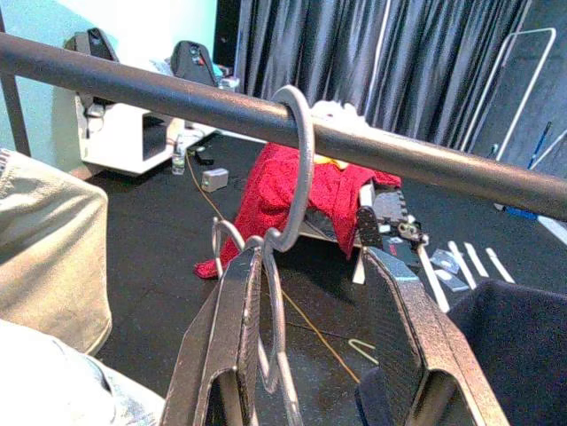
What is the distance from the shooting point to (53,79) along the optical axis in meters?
0.173

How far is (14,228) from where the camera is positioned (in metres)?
0.295

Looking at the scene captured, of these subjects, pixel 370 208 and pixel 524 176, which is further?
pixel 370 208

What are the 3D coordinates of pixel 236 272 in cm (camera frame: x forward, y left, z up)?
(9.2, 1.2, -1.6)

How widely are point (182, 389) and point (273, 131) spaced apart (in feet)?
0.380

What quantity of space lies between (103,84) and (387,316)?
15.9 cm

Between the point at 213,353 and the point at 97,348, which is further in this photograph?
the point at 97,348

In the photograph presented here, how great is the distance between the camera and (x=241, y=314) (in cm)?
7.8

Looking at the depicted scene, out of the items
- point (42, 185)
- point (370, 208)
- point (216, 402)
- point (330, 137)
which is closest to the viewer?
point (216, 402)

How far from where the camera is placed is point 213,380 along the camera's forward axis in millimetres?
65

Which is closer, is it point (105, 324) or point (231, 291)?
point (231, 291)

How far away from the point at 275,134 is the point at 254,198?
1.194 m

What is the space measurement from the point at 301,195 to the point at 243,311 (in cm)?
6.4

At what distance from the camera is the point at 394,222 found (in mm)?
1319

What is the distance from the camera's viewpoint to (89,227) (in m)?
0.340

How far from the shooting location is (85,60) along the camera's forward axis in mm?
167

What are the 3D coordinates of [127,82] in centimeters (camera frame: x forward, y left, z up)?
(16.4, 7.2, 5.8)

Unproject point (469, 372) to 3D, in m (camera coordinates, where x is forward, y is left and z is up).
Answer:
(0.067, -0.034, -0.030)

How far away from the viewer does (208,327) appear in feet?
0.248

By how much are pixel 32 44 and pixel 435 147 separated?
0.193 m

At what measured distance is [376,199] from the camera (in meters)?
1.406

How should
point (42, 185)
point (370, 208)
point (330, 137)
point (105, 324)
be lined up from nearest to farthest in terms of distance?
1. point (330, 137)
2. point (42, 185)
3. point (105, 324)
4. point (370, 208)

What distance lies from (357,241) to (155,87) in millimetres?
1251
